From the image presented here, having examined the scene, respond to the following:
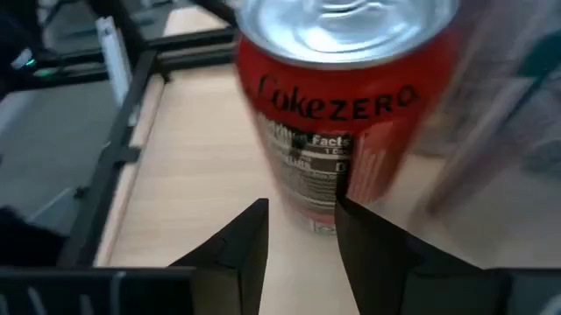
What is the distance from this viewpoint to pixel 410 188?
178 millimetres

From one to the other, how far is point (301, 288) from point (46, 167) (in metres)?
1.774

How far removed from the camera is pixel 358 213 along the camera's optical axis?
0.288 feet

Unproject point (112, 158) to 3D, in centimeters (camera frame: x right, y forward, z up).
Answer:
(-10.8, 18.6, 0.0)

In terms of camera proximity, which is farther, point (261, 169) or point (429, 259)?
point (261, 169)

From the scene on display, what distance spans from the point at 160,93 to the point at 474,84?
22.5 cm

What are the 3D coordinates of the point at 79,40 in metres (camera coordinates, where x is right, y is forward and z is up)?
(-1.443, 2.051, 0.867)

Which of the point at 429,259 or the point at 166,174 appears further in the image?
the point at 166,174

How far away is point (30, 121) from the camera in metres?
1.661

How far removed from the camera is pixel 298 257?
0.167m

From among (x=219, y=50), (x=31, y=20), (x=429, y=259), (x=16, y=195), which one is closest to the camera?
(x=429, y=259)

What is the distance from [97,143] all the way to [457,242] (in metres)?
1.701

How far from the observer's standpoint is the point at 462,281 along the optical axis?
1.67 inches

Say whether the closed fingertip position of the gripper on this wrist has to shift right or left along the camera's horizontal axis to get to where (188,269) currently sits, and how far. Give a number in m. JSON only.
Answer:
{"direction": "left", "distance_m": 0.022}

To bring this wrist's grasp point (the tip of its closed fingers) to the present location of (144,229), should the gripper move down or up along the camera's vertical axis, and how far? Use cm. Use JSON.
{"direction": "down", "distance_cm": 2.8}

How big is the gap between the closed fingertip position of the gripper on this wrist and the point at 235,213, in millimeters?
88

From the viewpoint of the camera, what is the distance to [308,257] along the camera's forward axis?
0.166 metres

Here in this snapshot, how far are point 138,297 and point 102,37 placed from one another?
476 mm

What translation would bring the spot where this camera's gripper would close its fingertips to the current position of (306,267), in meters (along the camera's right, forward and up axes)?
(0.006, 0.054, -0.044)

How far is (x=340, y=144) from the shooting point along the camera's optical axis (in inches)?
3.02

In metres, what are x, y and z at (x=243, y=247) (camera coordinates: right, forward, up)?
(-0.008, 0.067, -0.021)

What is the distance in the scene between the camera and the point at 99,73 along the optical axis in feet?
1.587

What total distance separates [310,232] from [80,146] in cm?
170.2

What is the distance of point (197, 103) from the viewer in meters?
0.239

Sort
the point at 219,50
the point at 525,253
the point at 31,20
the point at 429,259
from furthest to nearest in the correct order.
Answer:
the point at 31,20 → the point at 219,50 → the point at 525,253 → the point at 429,259

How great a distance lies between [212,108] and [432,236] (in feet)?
0.597

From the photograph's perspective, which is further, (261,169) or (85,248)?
(261,169)
